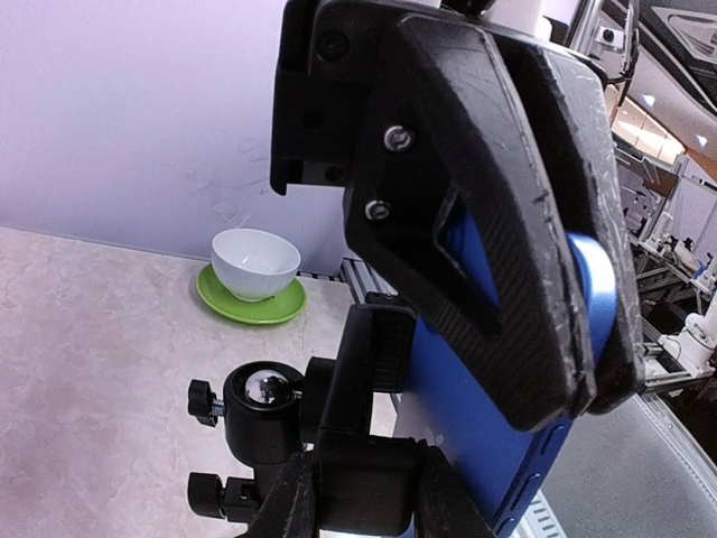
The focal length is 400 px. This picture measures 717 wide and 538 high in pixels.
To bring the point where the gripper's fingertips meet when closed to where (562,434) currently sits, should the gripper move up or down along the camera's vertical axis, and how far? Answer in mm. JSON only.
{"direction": "up", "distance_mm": 23}

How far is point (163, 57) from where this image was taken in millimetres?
468

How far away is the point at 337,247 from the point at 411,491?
0.62 m

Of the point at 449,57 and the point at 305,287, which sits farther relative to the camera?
the point at 305,287

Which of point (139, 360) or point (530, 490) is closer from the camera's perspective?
point (530, 490)

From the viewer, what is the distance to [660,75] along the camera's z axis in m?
3.09

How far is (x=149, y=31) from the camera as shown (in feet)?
1.45

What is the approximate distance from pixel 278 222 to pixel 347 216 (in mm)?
562

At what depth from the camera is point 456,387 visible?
0.294 feet

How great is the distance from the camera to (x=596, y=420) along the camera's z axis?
49.1 centimetres

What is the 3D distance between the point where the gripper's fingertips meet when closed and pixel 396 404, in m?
0.35

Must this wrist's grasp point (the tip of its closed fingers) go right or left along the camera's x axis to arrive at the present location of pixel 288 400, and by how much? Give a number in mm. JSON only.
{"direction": "left", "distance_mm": 28}

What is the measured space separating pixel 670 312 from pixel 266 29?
391.5 cm

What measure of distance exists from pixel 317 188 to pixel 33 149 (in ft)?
1.63

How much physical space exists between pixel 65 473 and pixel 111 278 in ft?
0.94

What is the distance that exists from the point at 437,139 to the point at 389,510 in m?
0.08

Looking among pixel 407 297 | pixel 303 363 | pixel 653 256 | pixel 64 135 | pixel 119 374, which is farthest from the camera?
pixel 653 256

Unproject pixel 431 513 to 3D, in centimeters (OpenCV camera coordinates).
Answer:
(1.5, 4.9, 6.9)

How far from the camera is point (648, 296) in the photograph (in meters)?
3.01

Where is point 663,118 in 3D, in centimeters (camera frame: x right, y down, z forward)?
(356.0, -177.0, 343.2)

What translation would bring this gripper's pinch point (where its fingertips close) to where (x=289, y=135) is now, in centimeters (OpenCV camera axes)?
(-2.0, -8.6, 0.6)

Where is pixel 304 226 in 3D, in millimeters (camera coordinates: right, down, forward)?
(-94, -72, 662)

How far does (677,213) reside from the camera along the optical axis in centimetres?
255.2

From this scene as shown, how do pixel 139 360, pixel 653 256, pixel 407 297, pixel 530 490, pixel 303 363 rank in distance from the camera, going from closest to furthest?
1. pixel 530 490
2. pixel 407 297
3. pixel 139 360
4. pixel 303 363
5. pixel 653 256

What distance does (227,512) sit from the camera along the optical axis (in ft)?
0.50

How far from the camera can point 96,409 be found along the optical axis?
28.6 centimetres

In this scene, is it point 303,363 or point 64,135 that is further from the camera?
point 64,135
